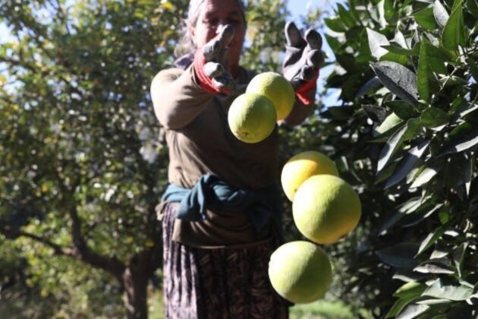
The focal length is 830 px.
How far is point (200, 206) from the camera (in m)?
2.433
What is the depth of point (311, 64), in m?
2.074
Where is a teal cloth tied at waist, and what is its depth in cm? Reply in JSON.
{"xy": [225, 201], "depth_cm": 244.5}
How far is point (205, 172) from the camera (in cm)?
255.2
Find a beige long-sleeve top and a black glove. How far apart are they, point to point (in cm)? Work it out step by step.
Beige long-sleeve top: at (212, 153), depth: about 253.5 cm
Black glove: at (303, 61), depth: about 214.0 cm
Gap in the image plane: about 33.7 cm
Depth gap = 253.5 - 214.0 = 39.5 cm
Straight-line distance = sqrt(gap in the image plane^2 + depth gap^2) = sqrt(33.7^2 + 39.5^2) = 51.9 cm
